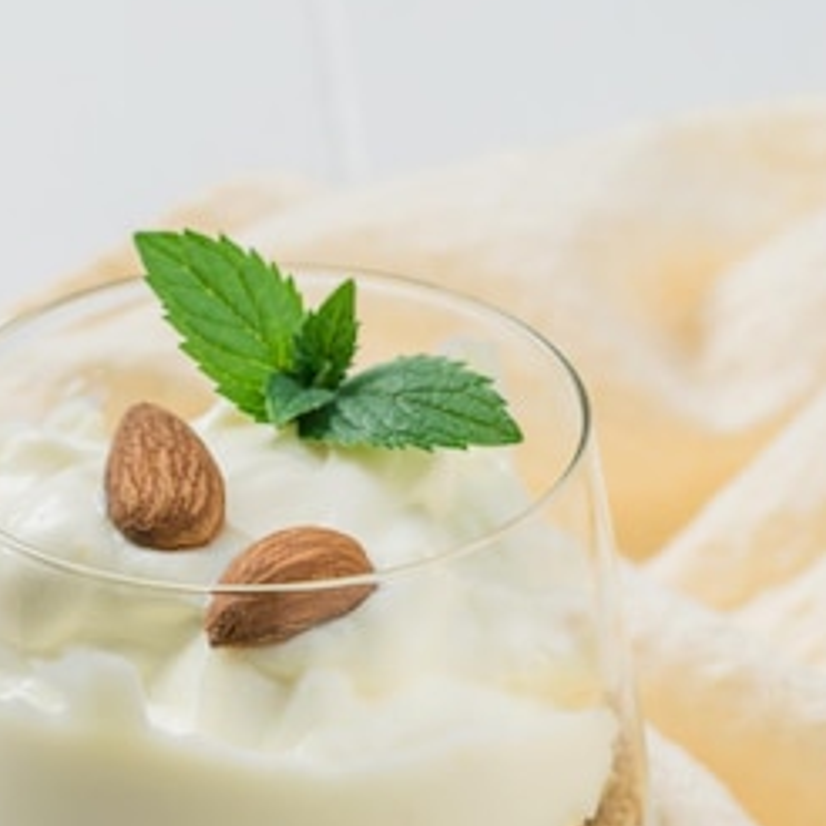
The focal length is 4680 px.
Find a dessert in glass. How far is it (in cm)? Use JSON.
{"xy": [260, 794], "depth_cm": 47.7}
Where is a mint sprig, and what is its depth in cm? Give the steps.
Location: (310, 354)
Edges: (135, 246), (505, 444)
Span in pixels = sqrt((505 - 135)^2 + (444 - 246)^2) = 420 px
Actual span: about 4.6 cm
Depth = focal length * actual span / span in pixels = 4680 * 4.6 / 420 = 51.3 cm
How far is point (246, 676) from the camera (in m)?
0.48
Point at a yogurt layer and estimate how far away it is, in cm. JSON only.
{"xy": [243, 770], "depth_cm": 47.7}
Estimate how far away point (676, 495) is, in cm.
63.5
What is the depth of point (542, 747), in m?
0.49
